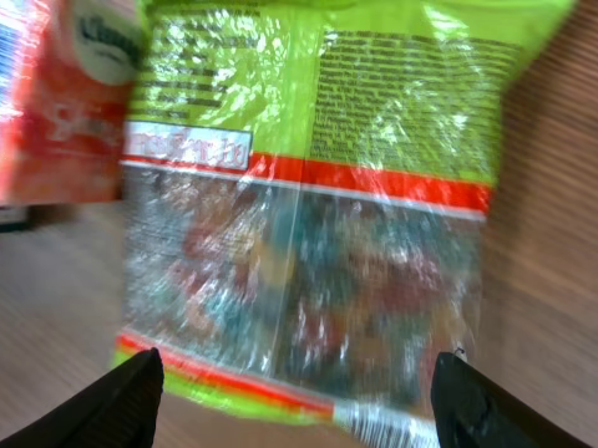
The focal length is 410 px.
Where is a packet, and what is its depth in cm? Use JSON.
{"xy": [313, 153], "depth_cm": 12.9}
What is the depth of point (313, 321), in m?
0.140
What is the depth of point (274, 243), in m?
0.137
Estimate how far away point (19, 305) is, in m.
0.203
